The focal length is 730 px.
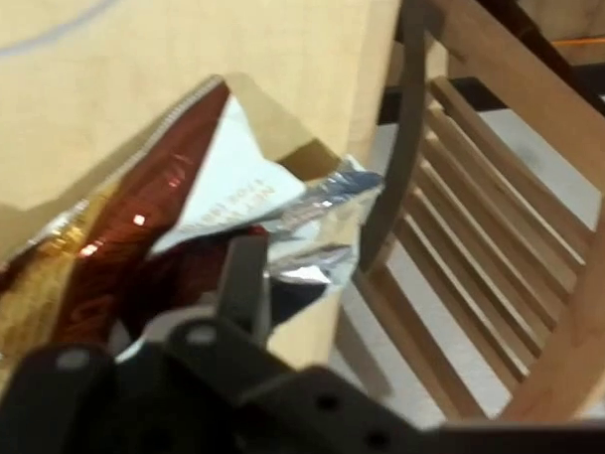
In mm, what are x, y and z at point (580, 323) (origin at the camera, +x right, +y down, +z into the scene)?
(257, 89, 667)

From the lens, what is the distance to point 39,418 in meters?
0.10

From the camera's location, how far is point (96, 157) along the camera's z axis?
17.47 inches

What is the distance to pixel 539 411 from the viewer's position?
2.486 ft

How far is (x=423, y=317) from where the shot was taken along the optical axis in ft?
3.19

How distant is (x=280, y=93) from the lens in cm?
44.9

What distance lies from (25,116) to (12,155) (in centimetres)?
2.9

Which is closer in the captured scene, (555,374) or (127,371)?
(127,371)

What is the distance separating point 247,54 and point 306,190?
0.10 metres

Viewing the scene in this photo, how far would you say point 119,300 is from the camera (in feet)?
1.59

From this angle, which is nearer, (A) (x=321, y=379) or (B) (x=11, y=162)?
(A) (x=321, y=379)

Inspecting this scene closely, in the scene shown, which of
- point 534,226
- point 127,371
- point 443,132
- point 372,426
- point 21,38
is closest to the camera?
point 372,426

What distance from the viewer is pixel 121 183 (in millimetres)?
433

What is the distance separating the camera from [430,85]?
771mm

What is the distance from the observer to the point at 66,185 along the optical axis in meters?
0.45

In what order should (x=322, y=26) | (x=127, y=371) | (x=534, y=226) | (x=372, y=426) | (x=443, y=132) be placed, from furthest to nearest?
(x=443, y=132), (x=534, y=226), (x=322, y=26), (x=127, y=371), (x=372, y=426)

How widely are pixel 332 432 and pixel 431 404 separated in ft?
3.24

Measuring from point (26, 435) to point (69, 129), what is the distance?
13.92 inches

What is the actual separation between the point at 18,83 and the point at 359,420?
0.36 metres

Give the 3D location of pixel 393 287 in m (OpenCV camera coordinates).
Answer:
(0.123, 0.081, 0.973)

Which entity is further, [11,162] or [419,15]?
[419,15]

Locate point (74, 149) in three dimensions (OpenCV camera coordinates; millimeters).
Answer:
(-135, -46, 435)

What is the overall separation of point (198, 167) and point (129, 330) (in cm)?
15.1
